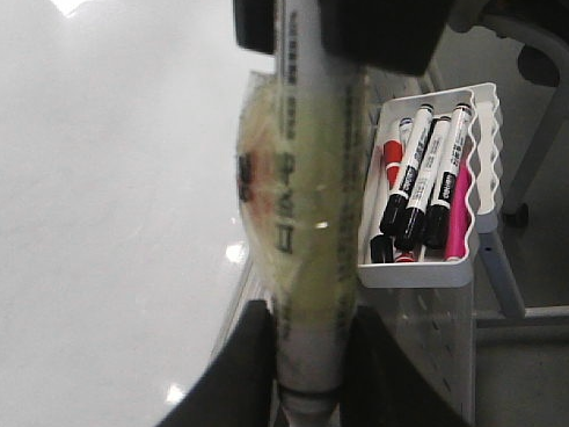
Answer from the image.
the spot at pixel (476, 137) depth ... 500 mm
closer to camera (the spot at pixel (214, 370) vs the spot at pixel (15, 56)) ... the spot at pixel (214, 370)
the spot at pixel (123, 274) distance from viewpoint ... 210 mm
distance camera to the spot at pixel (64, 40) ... 257 mm
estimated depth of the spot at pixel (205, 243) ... 230 mm
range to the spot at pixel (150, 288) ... 211 mm
